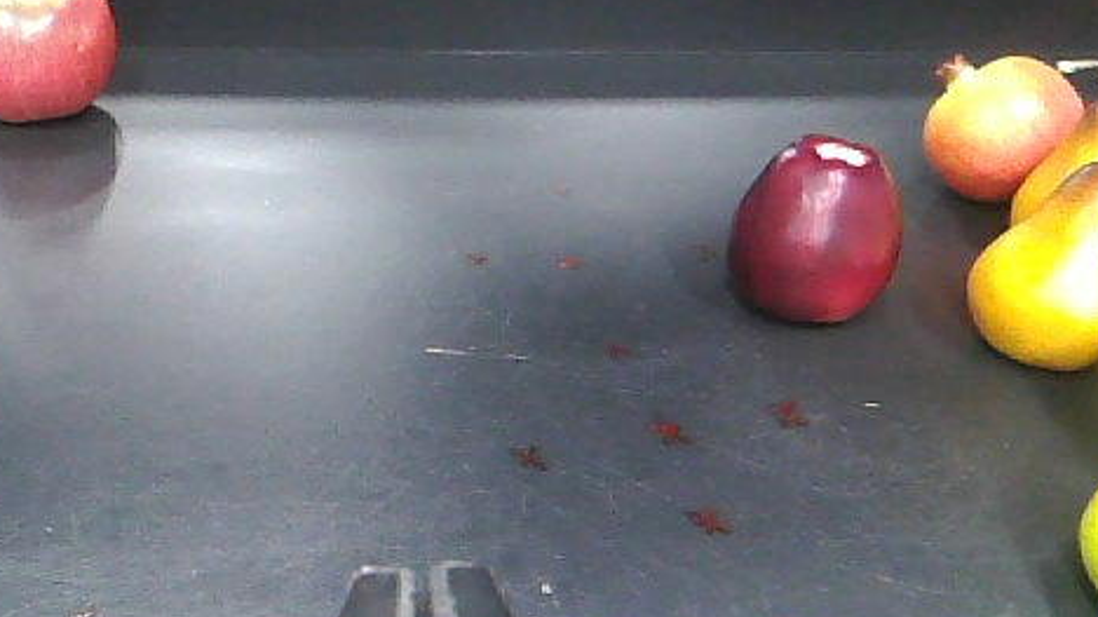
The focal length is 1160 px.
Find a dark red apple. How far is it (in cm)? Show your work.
Position in the image: (819, 224)
Edge pixels: (793, 319), (844, 141)
Span in the image = sqrt((844 - 793)^2 + (319 - 141)^2) = 185 px
Actual span ≈ 8.5 cm
Distance from the camera = focal length * actual span / span in the image = 1160 * 8.5 / 185 = 53.3 cm
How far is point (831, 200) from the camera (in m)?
0.52
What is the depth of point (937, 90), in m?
0.80
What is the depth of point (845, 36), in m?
0.84
